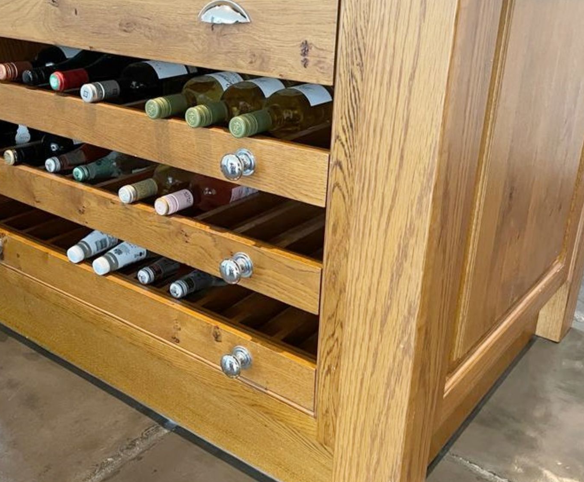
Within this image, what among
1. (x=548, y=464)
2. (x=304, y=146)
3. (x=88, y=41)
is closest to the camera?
(x=304, y=146)

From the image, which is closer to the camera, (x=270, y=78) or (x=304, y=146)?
(x=304, y=146)

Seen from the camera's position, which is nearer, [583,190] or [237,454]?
[237,454]

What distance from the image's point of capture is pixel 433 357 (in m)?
0.89

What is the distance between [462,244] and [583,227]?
2.38 feet

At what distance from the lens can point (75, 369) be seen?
4.54 ft

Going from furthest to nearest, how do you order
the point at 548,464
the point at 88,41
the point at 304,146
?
the point at 548,464 > the point at 88,41 > the point at 304,146

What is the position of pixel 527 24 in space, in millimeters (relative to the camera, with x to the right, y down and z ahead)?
(300, -276, 890)

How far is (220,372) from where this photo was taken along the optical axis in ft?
3.45

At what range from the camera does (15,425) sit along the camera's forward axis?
1219 millimetres

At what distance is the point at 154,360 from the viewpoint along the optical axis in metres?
1.22

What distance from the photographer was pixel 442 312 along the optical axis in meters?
0.88

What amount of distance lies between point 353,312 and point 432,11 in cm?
37

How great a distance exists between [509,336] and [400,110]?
606 millimetres

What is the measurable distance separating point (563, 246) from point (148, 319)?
2.80 feet

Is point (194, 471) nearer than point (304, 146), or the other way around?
point (304, 146)

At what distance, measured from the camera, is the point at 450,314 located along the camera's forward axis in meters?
0.92

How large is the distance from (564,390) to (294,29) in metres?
0.97

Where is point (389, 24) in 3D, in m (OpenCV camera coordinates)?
(0.10, -0.23, 0.73)

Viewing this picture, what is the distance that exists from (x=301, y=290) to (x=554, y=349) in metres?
0.85

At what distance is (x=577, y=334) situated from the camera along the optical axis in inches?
63.0

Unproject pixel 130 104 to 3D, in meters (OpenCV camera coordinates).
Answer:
(-0.26, -0.22, 1.10)

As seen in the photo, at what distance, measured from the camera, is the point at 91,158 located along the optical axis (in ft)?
4.32
